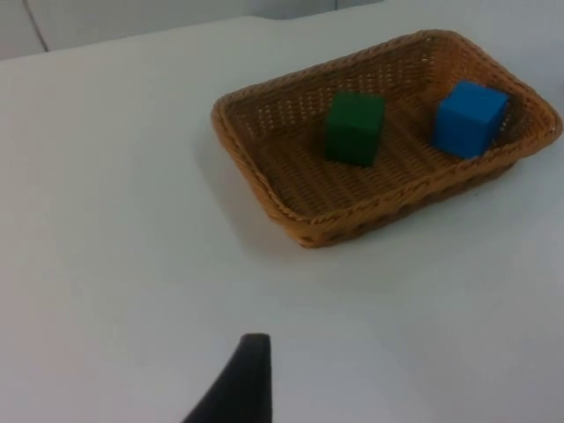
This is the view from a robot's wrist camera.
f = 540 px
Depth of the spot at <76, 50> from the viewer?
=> About 699 mm
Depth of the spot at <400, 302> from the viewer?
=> About 451 mm
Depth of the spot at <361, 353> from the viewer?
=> About 422 mm
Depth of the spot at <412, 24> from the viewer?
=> About 718 mm
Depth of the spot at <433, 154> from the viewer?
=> About 547 mm
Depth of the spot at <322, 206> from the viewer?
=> About 503 mm
